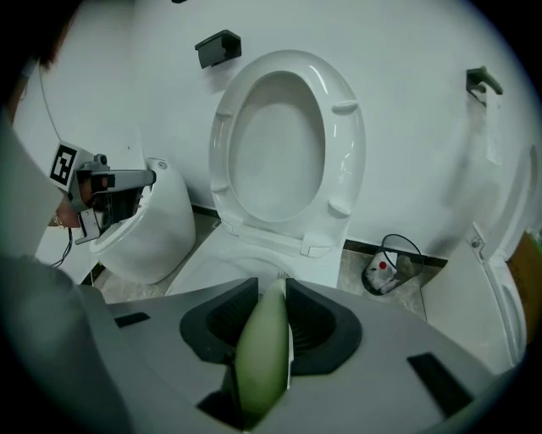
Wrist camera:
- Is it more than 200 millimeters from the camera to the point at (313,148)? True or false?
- true
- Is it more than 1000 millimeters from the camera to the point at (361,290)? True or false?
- false
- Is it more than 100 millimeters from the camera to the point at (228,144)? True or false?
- true
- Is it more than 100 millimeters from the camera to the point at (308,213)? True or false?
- true
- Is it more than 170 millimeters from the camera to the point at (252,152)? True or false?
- true
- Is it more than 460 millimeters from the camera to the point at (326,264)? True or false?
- false
